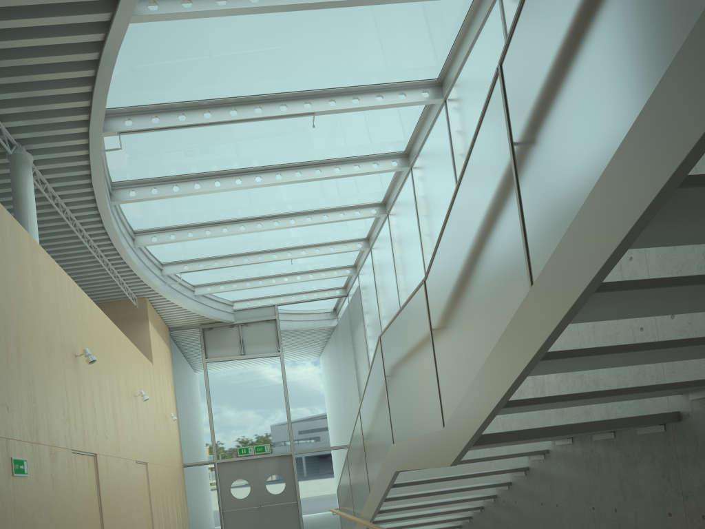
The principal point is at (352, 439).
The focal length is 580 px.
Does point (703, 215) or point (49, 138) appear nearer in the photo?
point (703, 215)

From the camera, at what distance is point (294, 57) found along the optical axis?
20.9 feet

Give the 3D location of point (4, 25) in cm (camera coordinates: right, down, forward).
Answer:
(-274, -326, 460)

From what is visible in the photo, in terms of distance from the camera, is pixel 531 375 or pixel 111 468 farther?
pixel 111 468

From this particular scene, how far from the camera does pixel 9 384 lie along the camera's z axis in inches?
189

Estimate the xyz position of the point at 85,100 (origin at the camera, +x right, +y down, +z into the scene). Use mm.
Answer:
(-2589, -3286, 5676)

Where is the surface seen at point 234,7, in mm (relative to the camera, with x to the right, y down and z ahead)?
(-1056, -3860, 5231)

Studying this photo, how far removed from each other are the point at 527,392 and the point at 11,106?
572 cm

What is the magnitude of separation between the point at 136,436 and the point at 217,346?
6146 mm

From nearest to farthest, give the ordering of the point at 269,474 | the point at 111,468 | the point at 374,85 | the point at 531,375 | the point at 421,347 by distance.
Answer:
the point at 531,375 < the point at 421,347 < the point at 374,85 < the point at 111,468 < the point at 269,474

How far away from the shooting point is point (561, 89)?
2077 mm

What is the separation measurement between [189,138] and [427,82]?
3089mm

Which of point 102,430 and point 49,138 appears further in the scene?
point 102,430

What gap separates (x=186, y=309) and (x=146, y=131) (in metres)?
6.99

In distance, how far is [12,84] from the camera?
5.36 metres

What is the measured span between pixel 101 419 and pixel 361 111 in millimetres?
5236

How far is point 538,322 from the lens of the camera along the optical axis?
7.86ft

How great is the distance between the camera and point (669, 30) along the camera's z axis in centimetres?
155

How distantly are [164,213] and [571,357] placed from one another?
8575 mm

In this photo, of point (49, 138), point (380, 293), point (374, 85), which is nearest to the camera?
point (49, 138)

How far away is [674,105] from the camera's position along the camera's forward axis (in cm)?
154

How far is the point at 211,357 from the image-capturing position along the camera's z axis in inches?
597

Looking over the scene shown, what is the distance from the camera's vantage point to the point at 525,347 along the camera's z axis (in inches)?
99.5
